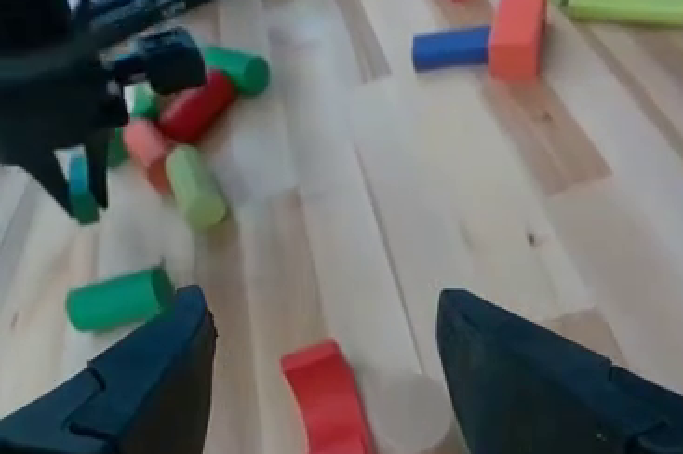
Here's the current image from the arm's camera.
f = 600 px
- If the green bar near (x=125, y=300) slid steadily rightward across the picture while the plain wooden cylinder near (x=415, y=425) stayed put, would their side-to-side gap shrink at first?
(A) no (B) yes
- (B)
- If the photo were read like a map with north at the top, which of the plain wooden cylinder near (x=415, y=425) or the orange bar near (x=518, y=26) would be further south?
(A) the orange bar (B) the plain wooden cylinder
- (B)
- Which of the plain wooden cylinder near (x=415, y=425) or the orange bar near (x=518, y=26) has the larger y coordinate if y increases upward in the image?
(A) the orange bar (B) the plain wooden cylinder
- (A)
- Which border of the image, right or left, is nearer to the green bar near (x=125, y=300)?
(A) left (B) right
- (A)
- If the image is given a quarter turn counterclockwise, would the plain wooden cylinder near (x=415, y=425) end up above or below the orange bar near (x=518, y=26)?
(A) below (B) above
- (A)
- A rangefinder aimed at the orange bar near (x=518, y=26) accidentally measured the plain wooden cylinder near (x=415, y=425) instead. Is the resulting reading for the orange bar near (x=518, y=26) too high or too low?
(A) too high (B) too low
- (B)
